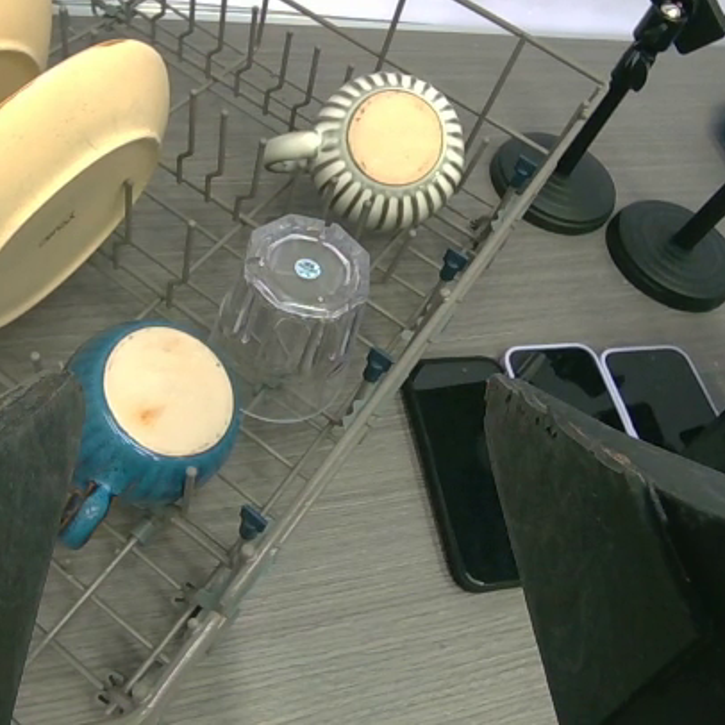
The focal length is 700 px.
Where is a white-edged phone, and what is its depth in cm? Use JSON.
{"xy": [568, 372], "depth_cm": 49.1}
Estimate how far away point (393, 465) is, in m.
0.436
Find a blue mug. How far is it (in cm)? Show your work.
Location: (163, 413)
Opposite edges: (148, 504), (156, 322)
Apparent size = sqrt((156 - 148)**2 + (504 - 322)**2) = 182 px
Actual size ~ 8.0 cm
Distance from the camera = focal length * actual size / apparent size = 700 * 8.0 / 182 = 30.8 cm
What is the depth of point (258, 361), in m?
0.366
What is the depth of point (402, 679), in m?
0.367
